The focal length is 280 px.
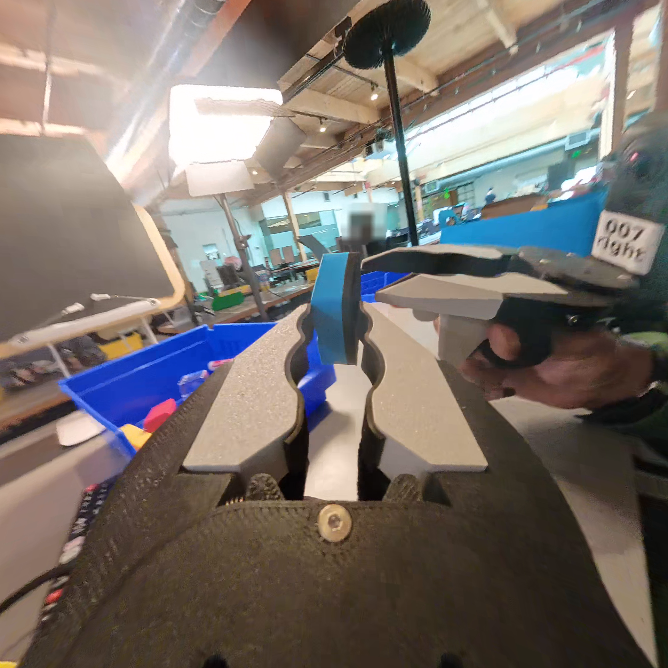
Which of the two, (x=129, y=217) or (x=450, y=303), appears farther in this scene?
(x=129, y=217)

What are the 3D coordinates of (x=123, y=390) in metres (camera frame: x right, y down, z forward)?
(-0.309, 0.083, 0.411)

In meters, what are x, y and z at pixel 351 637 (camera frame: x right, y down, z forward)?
(0.002, 0.042, 0.039)

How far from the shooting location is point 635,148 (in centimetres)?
15.1

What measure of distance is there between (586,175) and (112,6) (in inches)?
233.40

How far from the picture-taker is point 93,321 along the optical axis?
503 mm

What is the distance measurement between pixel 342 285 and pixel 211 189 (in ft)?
2.58

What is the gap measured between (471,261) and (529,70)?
252.12 inches

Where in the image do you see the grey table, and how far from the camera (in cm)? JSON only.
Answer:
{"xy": [581, 459], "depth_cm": 20.1}

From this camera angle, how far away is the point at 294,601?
0.137 feet

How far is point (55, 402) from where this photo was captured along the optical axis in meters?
1.26

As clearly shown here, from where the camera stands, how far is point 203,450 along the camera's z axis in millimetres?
67

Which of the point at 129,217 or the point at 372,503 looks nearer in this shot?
the point at 372,503

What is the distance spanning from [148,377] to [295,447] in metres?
0.46

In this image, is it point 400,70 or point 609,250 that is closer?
point 609,250

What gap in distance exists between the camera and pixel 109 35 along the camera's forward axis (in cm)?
265.0

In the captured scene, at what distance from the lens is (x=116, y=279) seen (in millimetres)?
543

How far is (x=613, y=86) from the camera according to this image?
3.91 m
